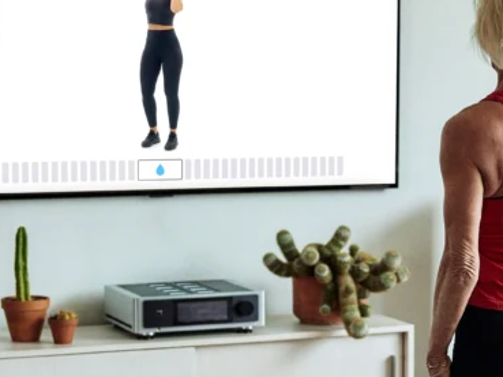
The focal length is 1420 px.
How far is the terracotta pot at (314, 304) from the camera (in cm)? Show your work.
Endpoints: (312, 277), (312, 326)
Real size ≈ 15.2 cm
Size in the image = 326 − 277 = 49 px
Distance = focal length × real size / size in the image = 1420 × 15.2 / 49 = 440.5 cm
